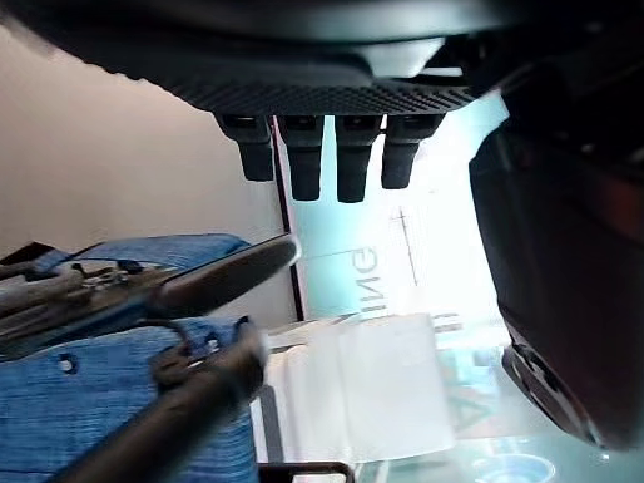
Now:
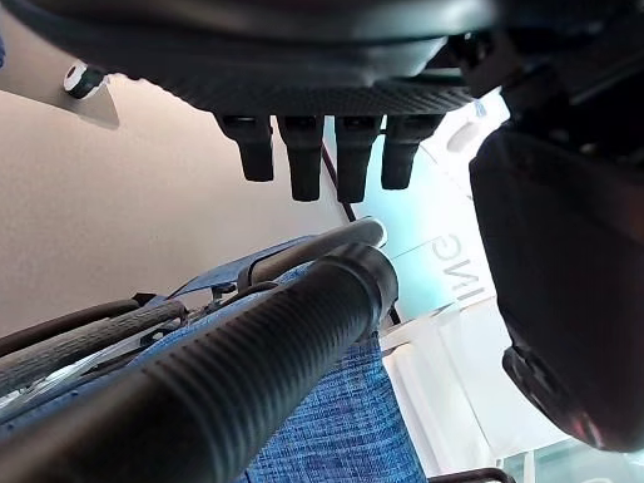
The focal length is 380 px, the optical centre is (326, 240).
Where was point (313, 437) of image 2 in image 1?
hidden
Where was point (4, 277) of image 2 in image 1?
out of view
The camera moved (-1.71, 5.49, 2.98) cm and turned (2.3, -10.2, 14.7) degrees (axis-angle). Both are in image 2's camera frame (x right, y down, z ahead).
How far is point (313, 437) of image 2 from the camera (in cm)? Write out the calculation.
Match in image 1: hidden, so can't triangulate
Depth: about 16.9 cm
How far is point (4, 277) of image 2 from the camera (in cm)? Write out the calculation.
Match in image 1: out of view, so can't triangulate
Depth: about 65.9 cm
